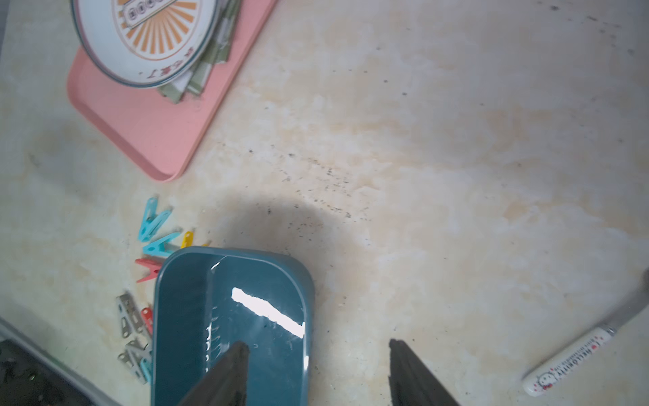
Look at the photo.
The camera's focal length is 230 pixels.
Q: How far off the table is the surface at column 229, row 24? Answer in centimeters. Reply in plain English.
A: It's 1.9 cm up.
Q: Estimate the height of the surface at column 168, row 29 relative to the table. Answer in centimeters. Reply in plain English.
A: It's 1.7 cm up.
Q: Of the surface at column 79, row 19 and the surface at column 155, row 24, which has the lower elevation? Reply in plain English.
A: It's the surface at column 155, row 24.
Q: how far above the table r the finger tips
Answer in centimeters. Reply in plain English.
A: The drop is 16.0 cm.
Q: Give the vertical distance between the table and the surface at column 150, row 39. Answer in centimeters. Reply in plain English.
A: It's 1.8 cm up.
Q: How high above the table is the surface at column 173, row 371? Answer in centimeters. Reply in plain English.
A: It's 5.3 cm up.
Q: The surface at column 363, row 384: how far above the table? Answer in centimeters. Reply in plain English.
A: It's 0.0 cm up.
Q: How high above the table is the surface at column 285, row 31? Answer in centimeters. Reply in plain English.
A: It's 0.0 cm up.
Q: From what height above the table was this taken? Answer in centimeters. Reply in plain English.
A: It's 25.1 cm up.
